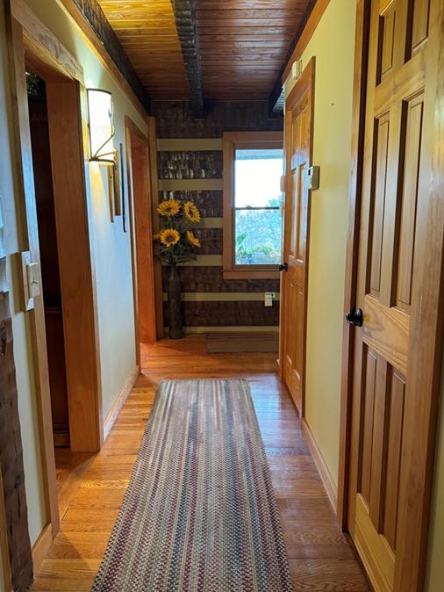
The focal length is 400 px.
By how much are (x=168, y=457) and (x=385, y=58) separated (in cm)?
209

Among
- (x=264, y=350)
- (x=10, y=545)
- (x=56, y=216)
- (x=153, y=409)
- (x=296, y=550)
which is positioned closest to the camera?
(x=10, y=545)

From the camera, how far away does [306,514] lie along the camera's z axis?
1845 millimetres

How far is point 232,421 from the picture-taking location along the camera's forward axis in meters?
2.69

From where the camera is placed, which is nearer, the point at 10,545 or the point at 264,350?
the point at 10,545

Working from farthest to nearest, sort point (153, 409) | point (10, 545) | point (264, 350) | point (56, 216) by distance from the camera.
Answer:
point (264, 350), point (153, 409), point (56, 216), point (10, 545)

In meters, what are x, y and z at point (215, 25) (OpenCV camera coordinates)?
(-0.04, -1.78, 2.68)

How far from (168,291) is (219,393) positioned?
1.86m

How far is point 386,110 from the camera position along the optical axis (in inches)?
52.1

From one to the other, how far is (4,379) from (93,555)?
86 centimetres

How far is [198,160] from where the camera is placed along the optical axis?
4511 mm

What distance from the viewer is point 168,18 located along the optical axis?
2.56m

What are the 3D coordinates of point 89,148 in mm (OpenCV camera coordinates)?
(-740, -822, 2251)

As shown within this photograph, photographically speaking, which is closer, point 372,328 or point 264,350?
point 372,328

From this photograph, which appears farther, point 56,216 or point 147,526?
point 56,216

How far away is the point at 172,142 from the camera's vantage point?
14.6 ft

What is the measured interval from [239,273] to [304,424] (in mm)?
2456

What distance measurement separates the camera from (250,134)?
4456 millimetres

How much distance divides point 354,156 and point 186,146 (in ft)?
10.6

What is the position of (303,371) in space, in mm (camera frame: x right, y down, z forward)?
(512, 475, 2562)

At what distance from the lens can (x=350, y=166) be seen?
1.64 meters

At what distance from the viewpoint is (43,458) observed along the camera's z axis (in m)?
1.60

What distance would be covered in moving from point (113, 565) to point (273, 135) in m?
4.17
